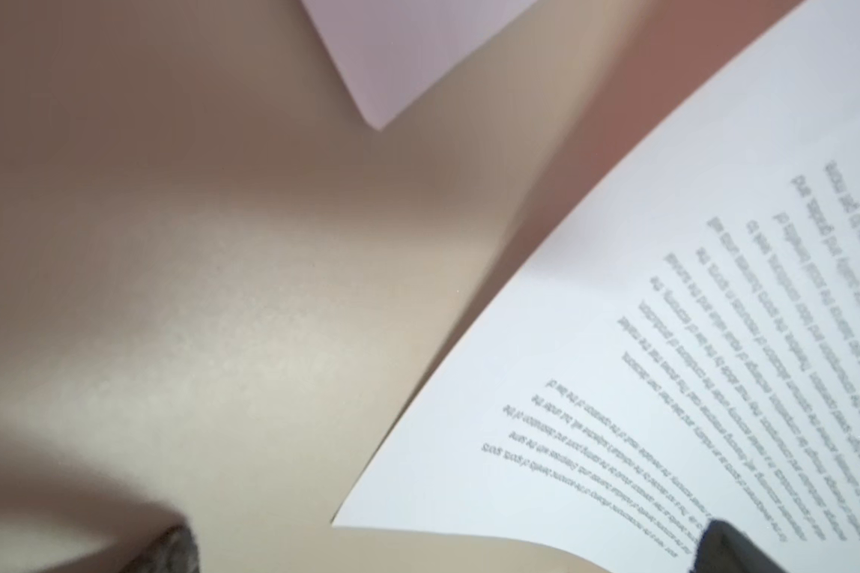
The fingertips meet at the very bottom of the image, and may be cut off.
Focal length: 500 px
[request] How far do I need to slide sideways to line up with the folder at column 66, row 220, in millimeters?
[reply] Left 47 mm.
